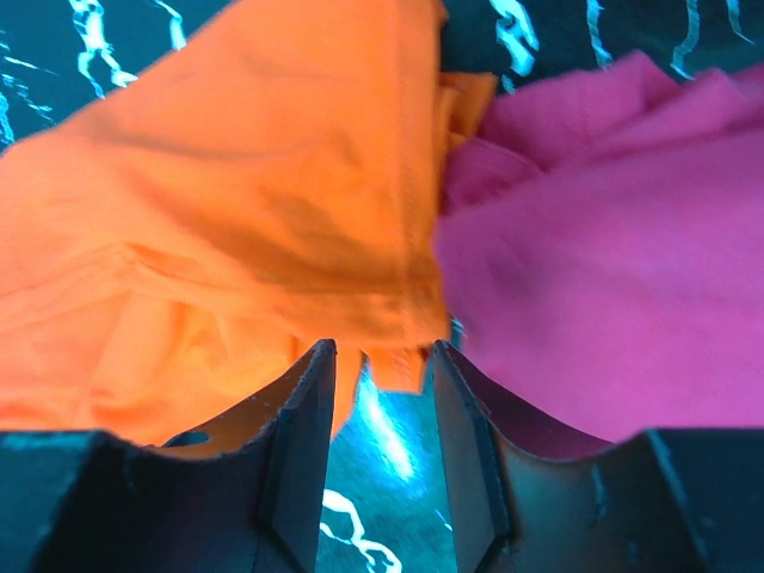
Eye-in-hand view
Q: lateral offset of the orange hem near (394, 346) from the end effector's fingertips. Use inches. Format: JSON Use signs: + is right.
Answer: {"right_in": 0.2}
how far till the fingertips are even with the orange hem near (394, 346)
Use inches. Format: JSON
Answer: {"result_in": 1.0}
